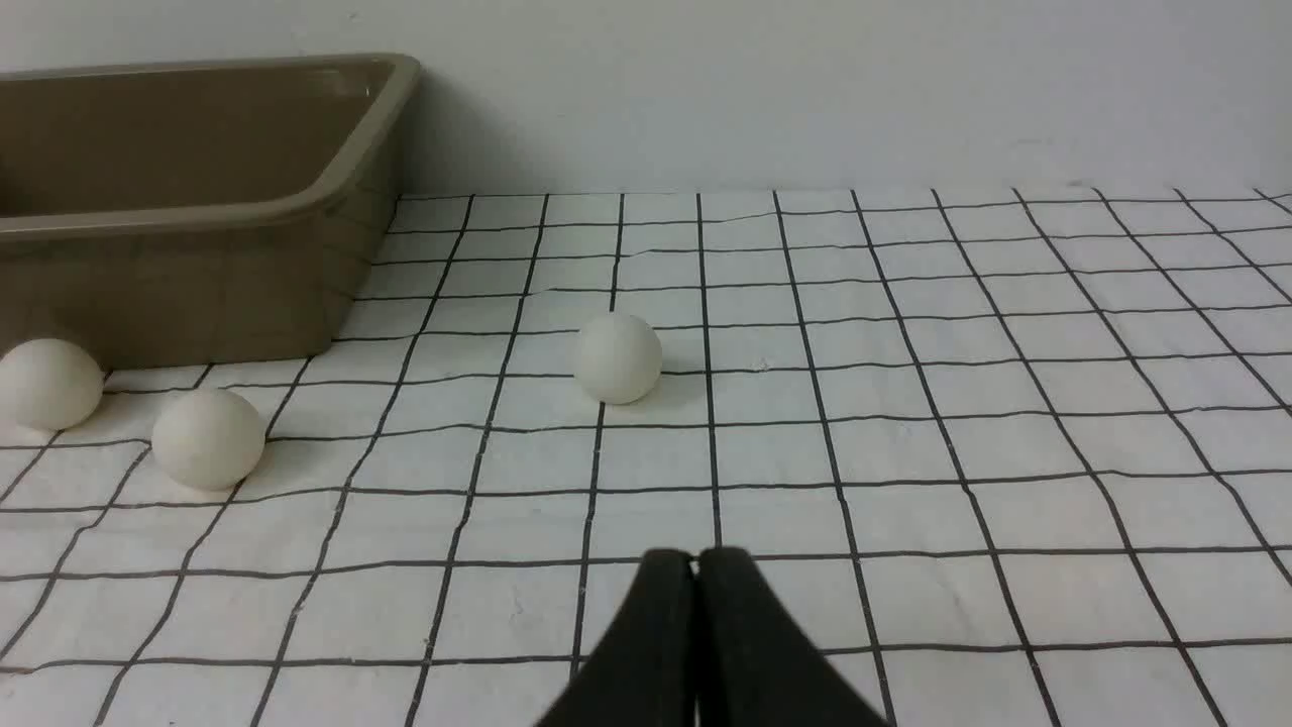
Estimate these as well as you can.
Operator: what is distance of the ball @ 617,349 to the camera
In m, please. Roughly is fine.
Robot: 0.39
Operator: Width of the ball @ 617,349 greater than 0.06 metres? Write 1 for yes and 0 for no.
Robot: 0
